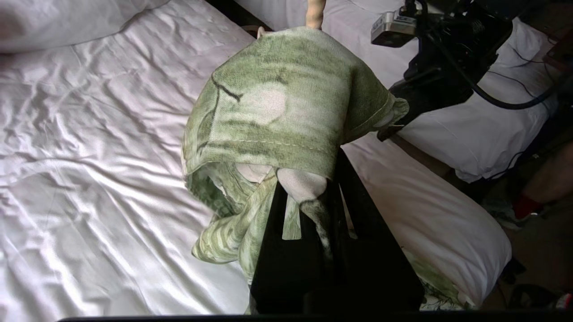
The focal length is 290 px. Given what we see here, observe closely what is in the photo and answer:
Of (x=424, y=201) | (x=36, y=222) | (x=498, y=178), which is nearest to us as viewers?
(x=36, y=222)

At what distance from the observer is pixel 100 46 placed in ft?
2.31

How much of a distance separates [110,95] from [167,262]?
398mm

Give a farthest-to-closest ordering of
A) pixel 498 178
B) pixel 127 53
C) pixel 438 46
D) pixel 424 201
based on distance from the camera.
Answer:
pixel 498 178 > pixel 127 53 > pixel 424 201 > pixel 438 46

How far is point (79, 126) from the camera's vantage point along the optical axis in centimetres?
54.8

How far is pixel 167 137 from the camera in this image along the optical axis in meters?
0.57

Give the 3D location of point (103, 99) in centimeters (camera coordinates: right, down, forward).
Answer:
(-38.0, -13.7, 60.5)

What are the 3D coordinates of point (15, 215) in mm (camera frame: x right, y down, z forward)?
(-402, 76, 432)

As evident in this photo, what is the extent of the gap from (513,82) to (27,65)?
1450 millimetres

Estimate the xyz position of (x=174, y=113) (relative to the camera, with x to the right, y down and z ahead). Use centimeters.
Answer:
(-23.7, -10.9, 61.8)

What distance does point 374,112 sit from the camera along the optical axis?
109 millimetres

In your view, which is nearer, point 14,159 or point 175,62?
point 14,159

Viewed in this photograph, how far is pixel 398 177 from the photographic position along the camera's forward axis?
0.62 meters

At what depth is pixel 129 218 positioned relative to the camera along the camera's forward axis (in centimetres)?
45.8

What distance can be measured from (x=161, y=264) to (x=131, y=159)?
0.21 m

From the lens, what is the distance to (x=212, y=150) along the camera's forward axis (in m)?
0.11

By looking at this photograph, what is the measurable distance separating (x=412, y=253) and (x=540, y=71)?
1.12m

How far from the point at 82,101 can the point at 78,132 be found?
0.290ft

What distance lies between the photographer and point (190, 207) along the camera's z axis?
49.0 centimetres

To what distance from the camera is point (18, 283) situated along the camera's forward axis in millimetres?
375

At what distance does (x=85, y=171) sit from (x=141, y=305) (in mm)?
255

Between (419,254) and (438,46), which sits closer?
(438,46)

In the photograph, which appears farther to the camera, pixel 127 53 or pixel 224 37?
pixel 224 37
